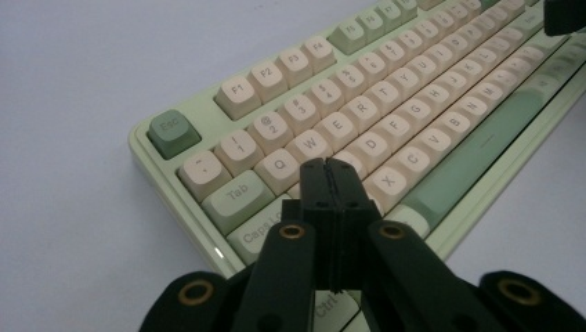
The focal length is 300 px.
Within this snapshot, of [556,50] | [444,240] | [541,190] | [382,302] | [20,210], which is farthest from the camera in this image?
[556,50]

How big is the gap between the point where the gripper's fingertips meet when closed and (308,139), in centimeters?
3.8

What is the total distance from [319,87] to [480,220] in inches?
4.42

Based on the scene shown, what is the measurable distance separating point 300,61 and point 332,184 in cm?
10.5

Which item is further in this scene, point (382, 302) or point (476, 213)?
point (476, 213)

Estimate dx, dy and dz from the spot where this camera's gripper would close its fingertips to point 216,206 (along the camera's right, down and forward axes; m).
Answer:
(-0.041, 0.009, 0.010)

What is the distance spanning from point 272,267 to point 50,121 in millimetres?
198

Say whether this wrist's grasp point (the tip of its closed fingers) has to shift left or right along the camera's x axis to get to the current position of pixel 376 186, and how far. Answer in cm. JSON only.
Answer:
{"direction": "right", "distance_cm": 2.8}

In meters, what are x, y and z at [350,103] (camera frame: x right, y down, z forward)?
(0.030, -0.034, 0.160)

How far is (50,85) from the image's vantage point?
200mm

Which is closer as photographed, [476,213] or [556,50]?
[476,213]

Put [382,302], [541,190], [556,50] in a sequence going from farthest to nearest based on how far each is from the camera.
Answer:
1. [556,50]
2. [541,190]
3. [382,302]

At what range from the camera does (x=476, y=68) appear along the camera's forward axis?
0.185 metres

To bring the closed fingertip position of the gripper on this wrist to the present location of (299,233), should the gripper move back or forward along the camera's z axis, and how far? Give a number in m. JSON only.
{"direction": "back", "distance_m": 0.045}

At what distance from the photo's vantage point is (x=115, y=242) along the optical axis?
145mm

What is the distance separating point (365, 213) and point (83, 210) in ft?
0.490

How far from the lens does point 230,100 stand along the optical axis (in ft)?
0.489

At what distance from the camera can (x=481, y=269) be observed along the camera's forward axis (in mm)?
147

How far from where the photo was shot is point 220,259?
11.9cm

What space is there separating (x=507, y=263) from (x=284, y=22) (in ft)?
0.748

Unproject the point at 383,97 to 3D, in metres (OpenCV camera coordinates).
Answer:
(0.049, -0.038, 0.164)

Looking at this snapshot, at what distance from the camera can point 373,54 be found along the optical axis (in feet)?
0.583

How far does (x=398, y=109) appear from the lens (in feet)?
0.536

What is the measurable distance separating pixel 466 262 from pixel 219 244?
121 millimetres

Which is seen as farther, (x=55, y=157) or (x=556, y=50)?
(x=556, y=50)

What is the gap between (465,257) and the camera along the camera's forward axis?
0.150m

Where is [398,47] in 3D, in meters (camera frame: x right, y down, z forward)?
(0.065, -0.073, 0.184)
